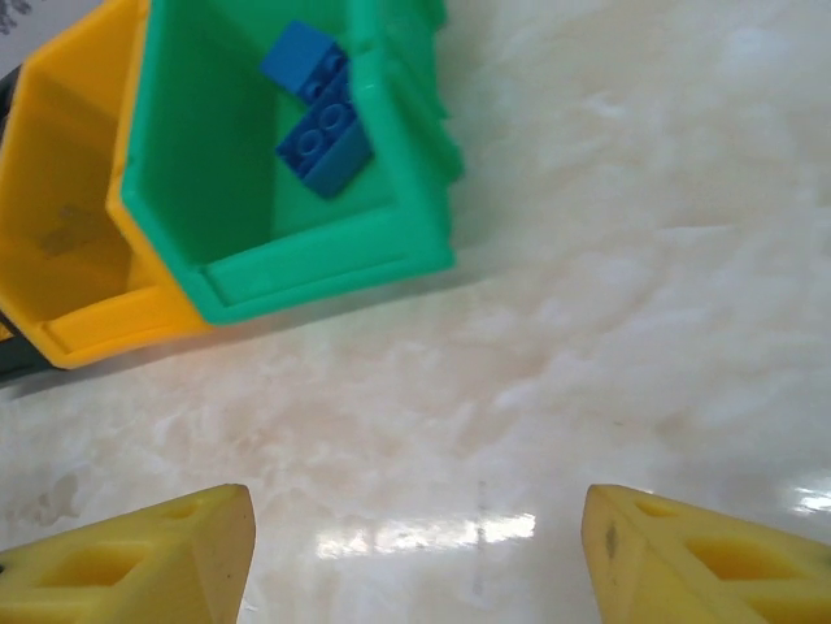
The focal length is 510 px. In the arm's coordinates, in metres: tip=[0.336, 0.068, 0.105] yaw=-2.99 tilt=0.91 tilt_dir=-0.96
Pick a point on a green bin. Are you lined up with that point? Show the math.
Green bin: pixel (279, 267)
Going straight down, the gripper lands at: (556, 502)
Offset right in the picture ≈ -0.091 m
Offset up in the picture ≈ 0.089 m
Picture right, in the arm's axes = (cos(yaw), sin(yaw)) = (cos(-2.99), sin(-2.99)) = (-0.989, -0.151)
Picture up, in the arm's axes = (-sin(yaw), cos(yaw)) = (0.151, -0.989)
Move = offset right × picture right + offset up × picture up = -0.091 × (-0.989, -0.151) + 0.089 × (0.151, -0.989) = (0.103, -0.074) m
Goal = tip + move = (0.336, 0.068) + (0.103, -0.074) = (0.439, -0.006) m
Distance to move = √(0.103² + (-0.074)²) = 0.127 m
Lined up (within 0.02 m)? 0.127 ≥ 0.02, so no
